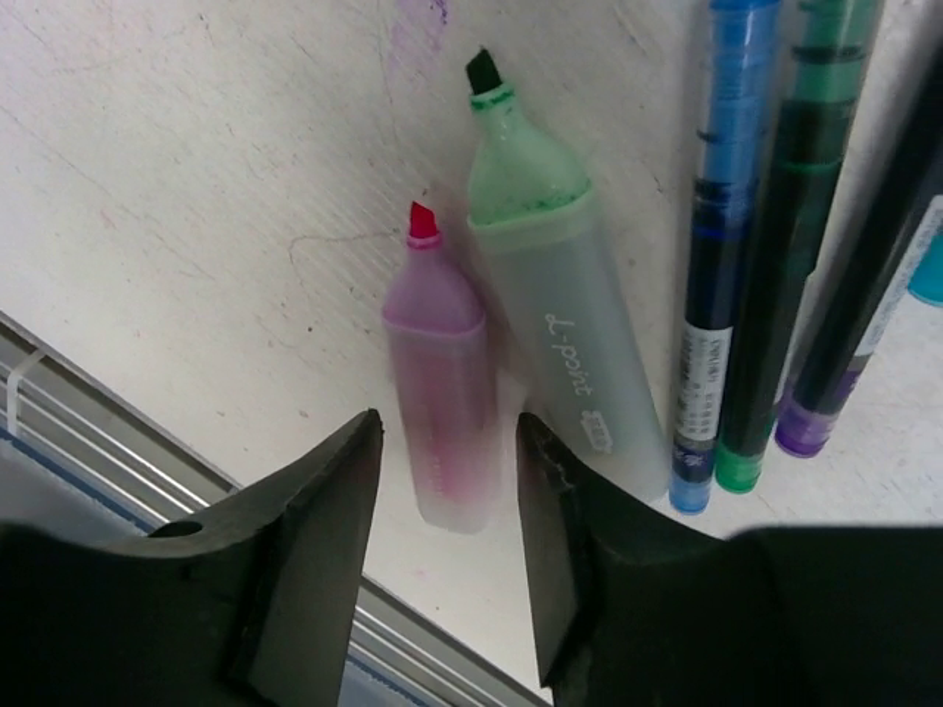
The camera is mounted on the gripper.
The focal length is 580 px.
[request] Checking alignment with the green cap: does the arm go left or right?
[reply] I'm going with right.
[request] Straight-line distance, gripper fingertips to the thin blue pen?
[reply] 10 cm, roughly.
